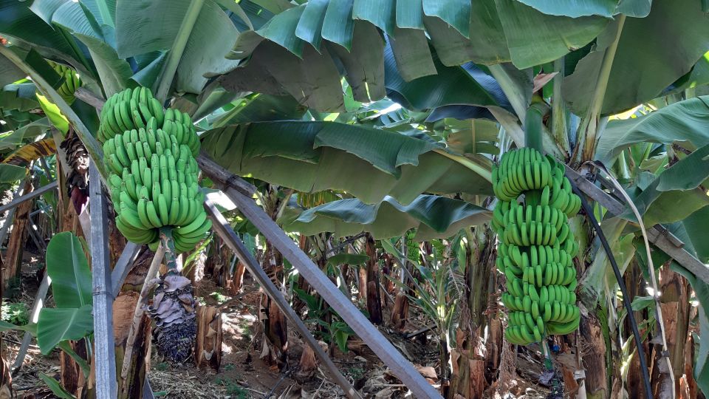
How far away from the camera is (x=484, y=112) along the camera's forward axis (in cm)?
290

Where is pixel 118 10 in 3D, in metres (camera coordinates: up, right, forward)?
(0.70, -0.88, 1.98)

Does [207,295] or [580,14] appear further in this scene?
[207,295]

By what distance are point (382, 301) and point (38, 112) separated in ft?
22.1

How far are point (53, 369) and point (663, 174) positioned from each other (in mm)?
4951

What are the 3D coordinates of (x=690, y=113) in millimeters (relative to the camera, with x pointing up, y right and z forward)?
(447, 1745, 2760)

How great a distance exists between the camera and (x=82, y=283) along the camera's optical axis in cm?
264

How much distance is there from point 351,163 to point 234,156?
642mm

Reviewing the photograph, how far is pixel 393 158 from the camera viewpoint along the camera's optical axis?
2.70m

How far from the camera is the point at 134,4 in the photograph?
199 centimetres

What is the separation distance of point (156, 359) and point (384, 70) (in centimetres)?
442

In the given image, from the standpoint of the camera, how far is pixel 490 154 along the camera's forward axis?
4270mm

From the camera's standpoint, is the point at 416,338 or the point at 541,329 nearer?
the point at 541,329

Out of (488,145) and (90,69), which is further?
(488,145)

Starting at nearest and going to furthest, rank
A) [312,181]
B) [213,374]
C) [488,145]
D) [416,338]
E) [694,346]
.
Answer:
[312,181]
[488,145]
[694,346]
[213,374]
[416,338]

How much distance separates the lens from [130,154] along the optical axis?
1.75m

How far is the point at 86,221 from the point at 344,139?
50.3 inches

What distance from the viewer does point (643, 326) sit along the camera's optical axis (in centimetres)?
462

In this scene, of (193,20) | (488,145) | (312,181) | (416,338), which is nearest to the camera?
(193,20)

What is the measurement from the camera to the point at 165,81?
7.29 feet

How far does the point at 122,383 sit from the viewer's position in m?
2.26

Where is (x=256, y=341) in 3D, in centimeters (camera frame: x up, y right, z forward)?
(-171, -118, 640)

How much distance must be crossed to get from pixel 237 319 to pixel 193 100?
5692mm
